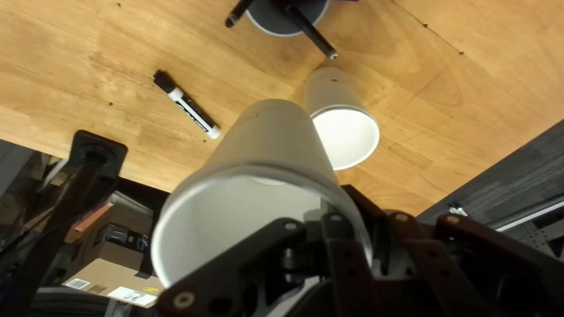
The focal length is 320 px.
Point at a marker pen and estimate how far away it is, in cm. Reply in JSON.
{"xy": [189, 105], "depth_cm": 44.0}
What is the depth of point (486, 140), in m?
0.521
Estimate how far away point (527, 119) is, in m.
0.492
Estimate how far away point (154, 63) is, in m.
0.411
